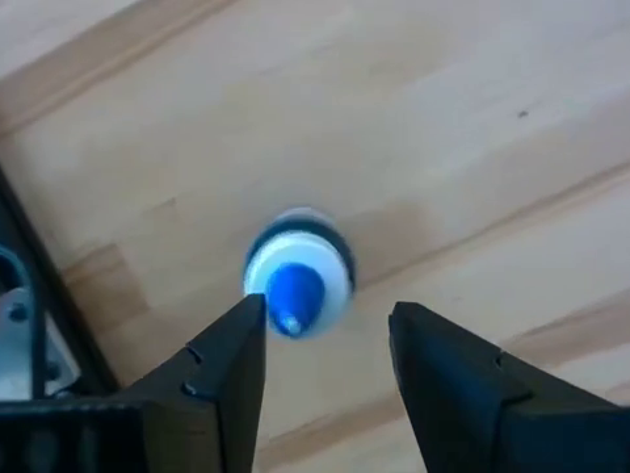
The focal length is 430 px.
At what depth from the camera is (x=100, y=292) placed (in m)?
0.21

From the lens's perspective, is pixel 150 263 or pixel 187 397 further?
pixel 150 263

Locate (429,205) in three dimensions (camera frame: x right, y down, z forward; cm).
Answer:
(5.4, -1.5, 20.4)

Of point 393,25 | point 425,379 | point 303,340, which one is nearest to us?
point 425,379

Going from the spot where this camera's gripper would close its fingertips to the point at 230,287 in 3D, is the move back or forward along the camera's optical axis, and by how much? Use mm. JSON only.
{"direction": "forward", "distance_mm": 100}

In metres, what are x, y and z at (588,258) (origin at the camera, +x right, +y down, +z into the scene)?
(0.129, 0.010, 0.206)

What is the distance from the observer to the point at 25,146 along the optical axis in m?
0.20

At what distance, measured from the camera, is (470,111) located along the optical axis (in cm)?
19.8

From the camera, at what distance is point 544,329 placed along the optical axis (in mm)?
211

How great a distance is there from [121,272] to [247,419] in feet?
0.52

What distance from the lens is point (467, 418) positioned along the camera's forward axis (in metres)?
0.07

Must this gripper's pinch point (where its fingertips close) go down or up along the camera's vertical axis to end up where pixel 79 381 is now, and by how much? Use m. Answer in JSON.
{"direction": "down", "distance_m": 0.049}

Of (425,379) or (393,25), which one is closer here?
(425,379)

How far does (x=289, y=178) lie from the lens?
20.2 cm

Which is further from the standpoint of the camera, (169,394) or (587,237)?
(587,237)

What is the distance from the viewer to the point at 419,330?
0.287ft

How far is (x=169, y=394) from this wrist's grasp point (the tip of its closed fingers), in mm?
58

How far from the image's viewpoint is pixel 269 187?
0.20 meters

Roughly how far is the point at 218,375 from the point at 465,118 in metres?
0.17

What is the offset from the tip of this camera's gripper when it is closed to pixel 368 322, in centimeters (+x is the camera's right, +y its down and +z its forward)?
(2.1, 2.2, 10.2)

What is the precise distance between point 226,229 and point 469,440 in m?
0.16

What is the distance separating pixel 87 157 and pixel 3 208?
0.04m

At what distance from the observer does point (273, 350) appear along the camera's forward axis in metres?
0.21

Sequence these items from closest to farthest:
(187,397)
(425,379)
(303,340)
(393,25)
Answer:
(187,397), (425,379), (393,25), (303,340)

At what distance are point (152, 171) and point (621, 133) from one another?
218mm

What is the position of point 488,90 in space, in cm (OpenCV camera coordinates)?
(7.8, -6.6, 19.6)

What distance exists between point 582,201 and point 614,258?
0.104ft
